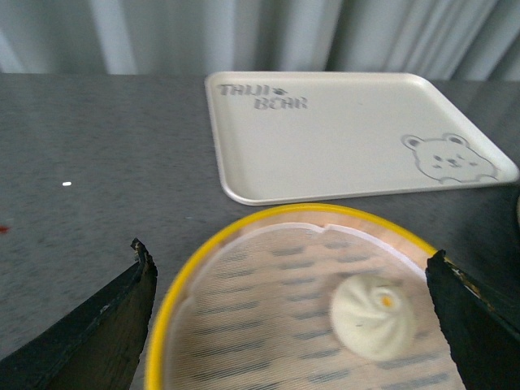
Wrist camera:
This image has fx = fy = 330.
What lateral correction lines the TCP up with the tray at (298, 137)? Give it in metres.
Answer:
0.044 metres right
In the approach direction, what's the distance between the fingertips and the tray at (298, 137)? Give it in metres.
Answer:
0.347 metres
